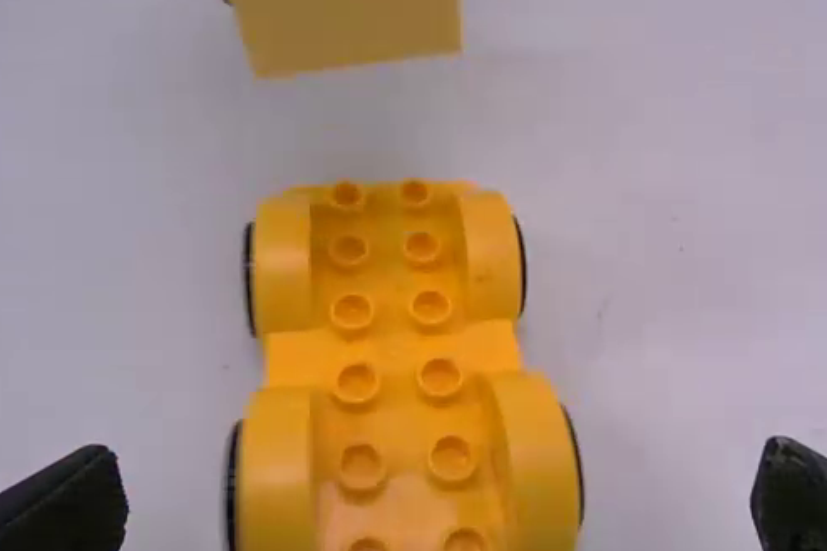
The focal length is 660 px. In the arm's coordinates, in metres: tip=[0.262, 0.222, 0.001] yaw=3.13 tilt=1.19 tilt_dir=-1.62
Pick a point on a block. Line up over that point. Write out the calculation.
Block: pixel (352, 4)
Going straight down, the gripper lands at: (426, 526)
Offset right in the picture ~ -0.016 m
Offset up in the picture ~ 0.048 m
Picture right, in the arm's axes = (cos(yaw), sin(yaw)) = (cos(3.13), sin(3.13)) = (-1.000, 0.012)
Picture up, in the arm's axes = (-sin(yaw), cos(yaw)) = (-0.012, -1.000)
Move = offset right * picture right + offset up * picture up = -0.016 * (-1.000, 0.012) + 0.048 * (-0.012, -1.000) = (0.015, -0.048) m
Goal = tip + move = (0.262, 0.222) + (0.015, -0.048) = (0.277, 0.174) m
Length of the move = sqrt(0.015**2 + (-0.048)**2) = 0.050 m
Lined up to begin with (within 0.02 m)? 0.050 >= 0.02, so no
